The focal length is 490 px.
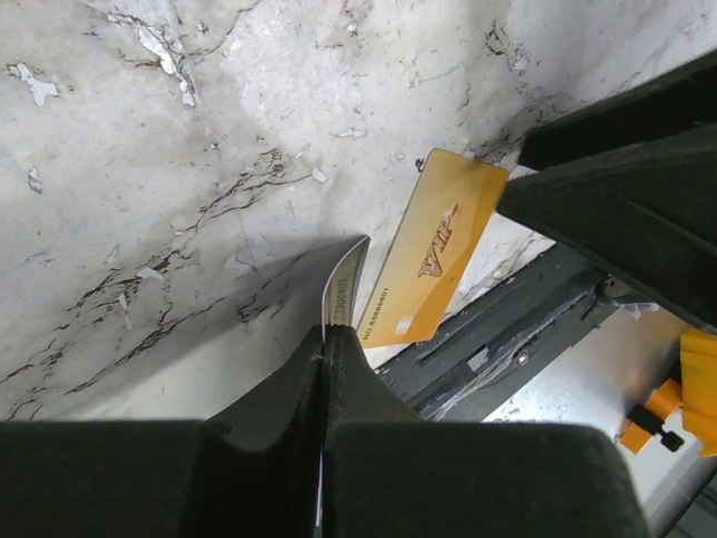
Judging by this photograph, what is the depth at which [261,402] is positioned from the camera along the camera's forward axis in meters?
0.086

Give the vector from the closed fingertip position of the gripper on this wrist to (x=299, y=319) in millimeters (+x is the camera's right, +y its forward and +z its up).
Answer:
(-11, 22, 2)

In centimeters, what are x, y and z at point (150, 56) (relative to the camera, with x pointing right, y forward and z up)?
(-4.4, 10.2, 4.5)

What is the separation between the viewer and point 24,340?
0.114m

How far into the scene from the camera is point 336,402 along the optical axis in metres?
0.086

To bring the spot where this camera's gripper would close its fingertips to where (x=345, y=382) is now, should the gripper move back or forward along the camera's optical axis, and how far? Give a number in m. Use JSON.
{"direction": "back", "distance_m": 0.053}

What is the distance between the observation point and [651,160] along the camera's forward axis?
0.443 feet

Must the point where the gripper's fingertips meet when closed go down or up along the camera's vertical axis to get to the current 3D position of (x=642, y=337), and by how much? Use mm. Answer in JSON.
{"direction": "down", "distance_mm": 53}

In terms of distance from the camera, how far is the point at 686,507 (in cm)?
199.8

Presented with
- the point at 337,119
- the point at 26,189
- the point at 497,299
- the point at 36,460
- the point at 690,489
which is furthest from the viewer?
the point at 690,489

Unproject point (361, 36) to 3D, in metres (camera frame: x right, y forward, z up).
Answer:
(0.001, 0.131, 0.062)

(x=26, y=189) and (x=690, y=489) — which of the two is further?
(x=690, y=489)

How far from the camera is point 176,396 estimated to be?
15.3 cm

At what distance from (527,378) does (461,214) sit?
0.630ft

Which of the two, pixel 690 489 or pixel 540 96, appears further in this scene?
pixel 690 489

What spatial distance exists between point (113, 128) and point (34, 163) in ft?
0.056

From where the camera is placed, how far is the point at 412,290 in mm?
205

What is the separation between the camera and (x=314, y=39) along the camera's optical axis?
0.123 m

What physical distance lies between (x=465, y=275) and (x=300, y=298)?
0.092 m

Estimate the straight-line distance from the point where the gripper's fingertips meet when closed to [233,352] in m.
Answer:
0.034

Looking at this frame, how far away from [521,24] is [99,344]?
167 mm

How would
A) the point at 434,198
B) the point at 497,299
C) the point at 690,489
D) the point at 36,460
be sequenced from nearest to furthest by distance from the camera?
the point at 36,460 < the point at 434,198 < the point at 497,299 < the point at 690,489

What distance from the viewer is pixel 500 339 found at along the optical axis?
288mm

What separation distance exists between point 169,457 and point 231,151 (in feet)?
0.339

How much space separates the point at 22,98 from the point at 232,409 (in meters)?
0.071

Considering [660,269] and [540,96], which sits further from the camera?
[540,96]

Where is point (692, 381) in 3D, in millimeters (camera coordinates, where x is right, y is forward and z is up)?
(447, 647, -151)
